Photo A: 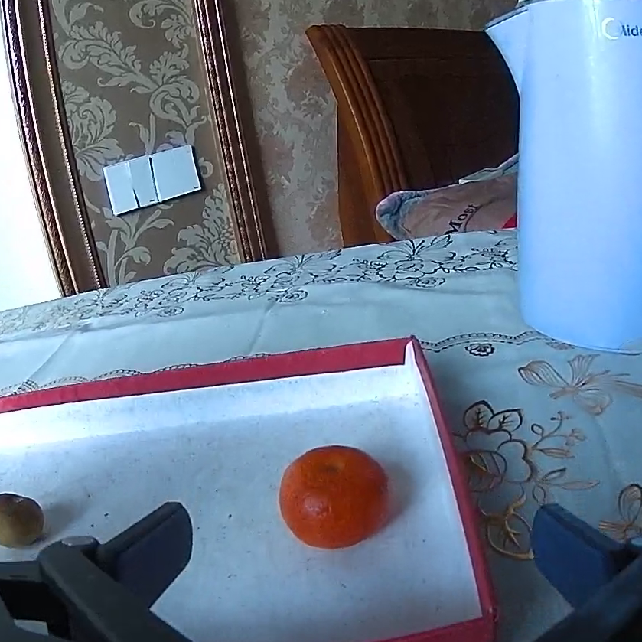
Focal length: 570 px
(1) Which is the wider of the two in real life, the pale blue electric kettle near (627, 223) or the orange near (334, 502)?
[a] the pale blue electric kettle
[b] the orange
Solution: a
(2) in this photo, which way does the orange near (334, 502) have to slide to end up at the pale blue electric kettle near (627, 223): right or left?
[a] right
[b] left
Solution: a
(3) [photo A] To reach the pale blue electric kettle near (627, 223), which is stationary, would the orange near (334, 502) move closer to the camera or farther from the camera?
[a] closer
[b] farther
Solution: b
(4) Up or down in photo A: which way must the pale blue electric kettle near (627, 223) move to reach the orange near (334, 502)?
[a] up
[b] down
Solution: b
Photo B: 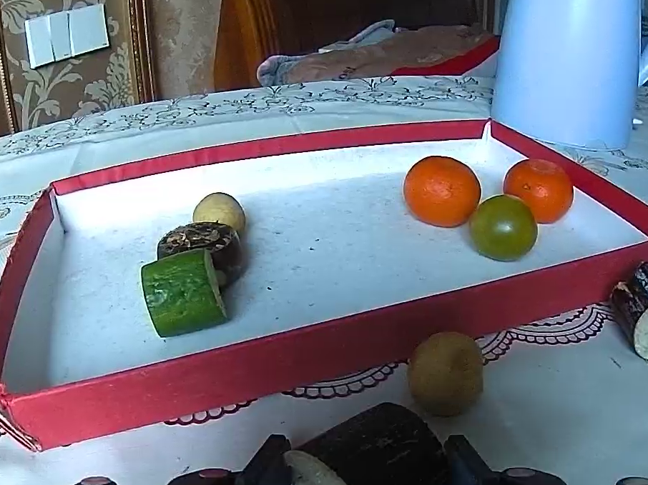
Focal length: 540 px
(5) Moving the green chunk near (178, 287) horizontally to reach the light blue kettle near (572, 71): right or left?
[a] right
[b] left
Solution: a
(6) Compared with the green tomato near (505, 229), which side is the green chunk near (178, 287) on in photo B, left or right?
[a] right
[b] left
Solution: b
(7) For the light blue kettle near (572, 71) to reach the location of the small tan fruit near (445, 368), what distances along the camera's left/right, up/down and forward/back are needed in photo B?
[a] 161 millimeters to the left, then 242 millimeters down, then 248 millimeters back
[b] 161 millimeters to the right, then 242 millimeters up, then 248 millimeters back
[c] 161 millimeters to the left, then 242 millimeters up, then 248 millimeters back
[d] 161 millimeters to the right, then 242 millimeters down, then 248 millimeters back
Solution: a
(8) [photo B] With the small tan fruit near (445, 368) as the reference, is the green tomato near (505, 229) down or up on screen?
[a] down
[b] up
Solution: b
